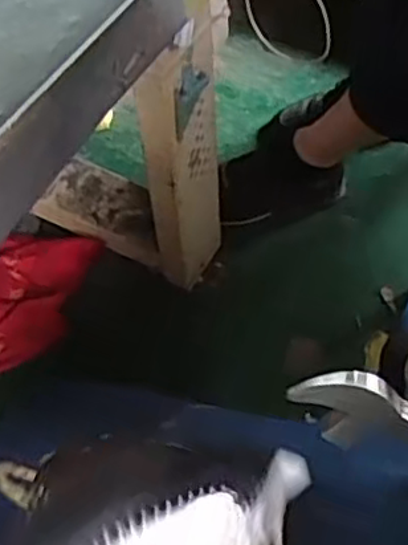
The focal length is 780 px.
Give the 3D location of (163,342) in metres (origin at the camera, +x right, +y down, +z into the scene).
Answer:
(-0.049, 0.085, 0.958)

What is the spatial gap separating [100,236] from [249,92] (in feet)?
1.438

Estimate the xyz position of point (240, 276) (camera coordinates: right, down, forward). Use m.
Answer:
(0.054, 0.006, 1.162)

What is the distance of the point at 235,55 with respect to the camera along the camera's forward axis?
56.37 inches

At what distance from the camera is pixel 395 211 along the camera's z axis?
1246mm

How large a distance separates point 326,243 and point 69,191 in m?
0.402

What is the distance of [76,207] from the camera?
1.153 m

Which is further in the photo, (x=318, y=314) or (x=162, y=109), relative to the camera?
(x=318, y=314)

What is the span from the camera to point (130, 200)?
1.157 m

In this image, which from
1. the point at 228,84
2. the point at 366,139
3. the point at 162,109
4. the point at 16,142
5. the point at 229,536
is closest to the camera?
the point at 229,536

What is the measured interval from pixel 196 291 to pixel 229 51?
1.757 feet

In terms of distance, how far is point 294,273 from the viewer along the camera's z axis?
3.857 ft

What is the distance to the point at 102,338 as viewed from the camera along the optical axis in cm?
99.0

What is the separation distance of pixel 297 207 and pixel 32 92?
839 mm

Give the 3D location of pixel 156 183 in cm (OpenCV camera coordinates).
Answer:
(-5.6, -10.5, 92.3)

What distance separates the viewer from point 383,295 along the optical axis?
1.138 metres

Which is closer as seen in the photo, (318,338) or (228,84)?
(318,338)

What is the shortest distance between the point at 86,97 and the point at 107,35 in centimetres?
4.0

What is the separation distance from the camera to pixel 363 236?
122.5cm

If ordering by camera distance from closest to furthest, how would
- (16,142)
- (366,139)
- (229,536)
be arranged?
(229,536)
(16,142)
(366,139)

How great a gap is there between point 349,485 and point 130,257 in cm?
73.0

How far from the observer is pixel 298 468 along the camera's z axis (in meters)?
0.419

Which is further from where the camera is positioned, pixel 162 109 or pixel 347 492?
pixel 162 109
